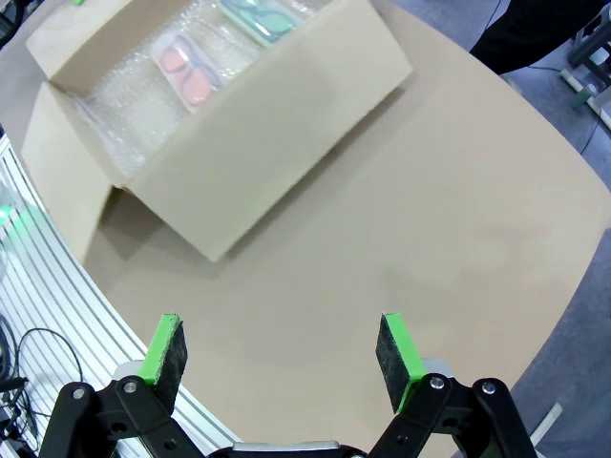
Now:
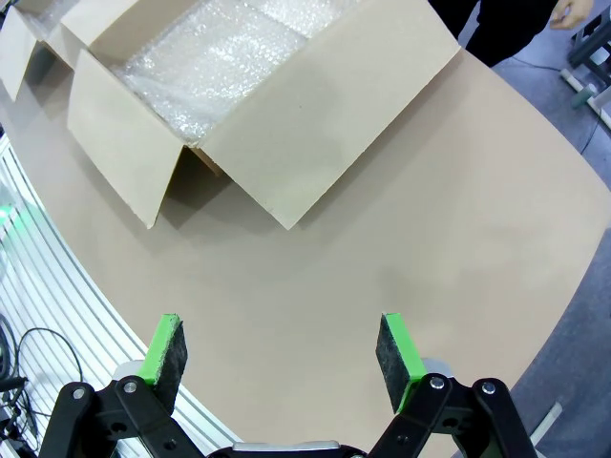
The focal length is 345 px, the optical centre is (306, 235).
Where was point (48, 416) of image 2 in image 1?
[48, 416]
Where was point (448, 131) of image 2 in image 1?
[447, 131]
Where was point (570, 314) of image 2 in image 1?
[570, 314]
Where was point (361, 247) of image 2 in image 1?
[360, 247]
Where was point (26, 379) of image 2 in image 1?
[26, 379]
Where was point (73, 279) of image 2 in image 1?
[73, 279]
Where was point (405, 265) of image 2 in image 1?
[404, 265]
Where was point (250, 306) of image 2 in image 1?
[250, 306]
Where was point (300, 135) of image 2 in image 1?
[299, 135]
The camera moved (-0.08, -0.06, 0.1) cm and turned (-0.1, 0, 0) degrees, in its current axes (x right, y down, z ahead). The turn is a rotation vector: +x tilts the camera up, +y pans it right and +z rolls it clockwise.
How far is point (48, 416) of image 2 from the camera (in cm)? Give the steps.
Same point in image 1: (48, 416)
Lens distortion: too large to triangulate
Depth ≈ 52.2 cm
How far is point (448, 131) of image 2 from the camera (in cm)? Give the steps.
Same point in image 1: (447, 131)
Lens distortion: too large to triangulate
Depth ≈ 40.6 cm
